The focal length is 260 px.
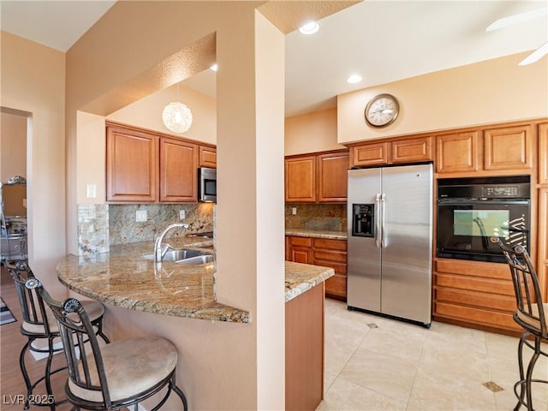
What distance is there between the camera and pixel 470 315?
2709mm

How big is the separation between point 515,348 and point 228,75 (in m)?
3.31

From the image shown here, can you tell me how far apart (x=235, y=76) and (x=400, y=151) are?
2.60m

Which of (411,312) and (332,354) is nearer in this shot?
(332,354)

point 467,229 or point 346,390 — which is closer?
point 346,390

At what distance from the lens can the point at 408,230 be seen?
2.91 m

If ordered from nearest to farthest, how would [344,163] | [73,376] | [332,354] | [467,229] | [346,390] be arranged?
[73,376] → [346,390] → [332,354] → [467,229] → [344,163]

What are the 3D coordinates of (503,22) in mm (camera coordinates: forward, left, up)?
(1636, -1446, 1154)

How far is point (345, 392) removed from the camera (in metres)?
1.84

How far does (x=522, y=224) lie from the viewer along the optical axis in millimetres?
2494

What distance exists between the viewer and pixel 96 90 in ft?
6.24

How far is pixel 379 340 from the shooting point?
2561 millimetres

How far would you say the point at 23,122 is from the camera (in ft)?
17.5

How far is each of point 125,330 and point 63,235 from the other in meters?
1.23

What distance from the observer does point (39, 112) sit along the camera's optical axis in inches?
86.0

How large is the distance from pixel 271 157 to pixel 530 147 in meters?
2.85

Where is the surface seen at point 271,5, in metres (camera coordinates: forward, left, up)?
(0.95, 0.01, 0.73)

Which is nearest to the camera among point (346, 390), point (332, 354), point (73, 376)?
point (73, 376)

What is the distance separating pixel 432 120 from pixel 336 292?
2.40 meters

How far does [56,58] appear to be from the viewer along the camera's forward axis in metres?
2.30

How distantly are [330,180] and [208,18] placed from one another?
298cm

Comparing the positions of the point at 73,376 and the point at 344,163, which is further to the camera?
the point at 344,163

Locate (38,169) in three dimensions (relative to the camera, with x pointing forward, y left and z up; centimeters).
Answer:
(217, 197, 31)
